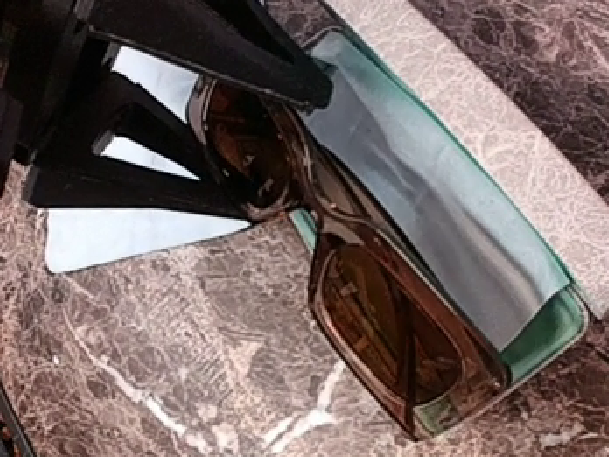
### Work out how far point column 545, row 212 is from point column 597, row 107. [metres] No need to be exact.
~0.11 m

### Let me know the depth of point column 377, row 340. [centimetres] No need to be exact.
~17 cm

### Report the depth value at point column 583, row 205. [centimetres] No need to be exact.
~13 cm

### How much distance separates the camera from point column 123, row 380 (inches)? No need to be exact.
~10 in

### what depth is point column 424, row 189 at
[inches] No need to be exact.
~8 in

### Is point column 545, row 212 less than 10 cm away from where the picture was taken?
no

